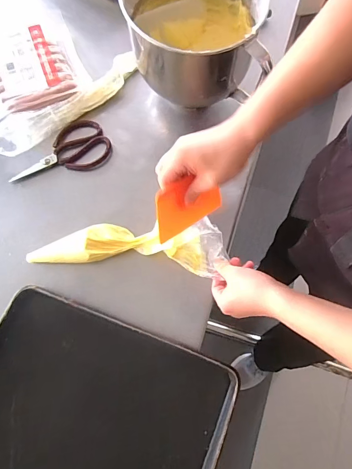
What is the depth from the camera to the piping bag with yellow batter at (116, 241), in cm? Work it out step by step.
Edges: (26, 256), (216, 271)
Physical size across the line of sight ≈ 33.1 cm
Size in pixels = √((216 − 26)² + (271 − 256)²) = 191 px
Focal length ≈ 330 px
Depth = focal length × physical size / size in pixels = 330 × 33.1 / 191 = 57.2 cm
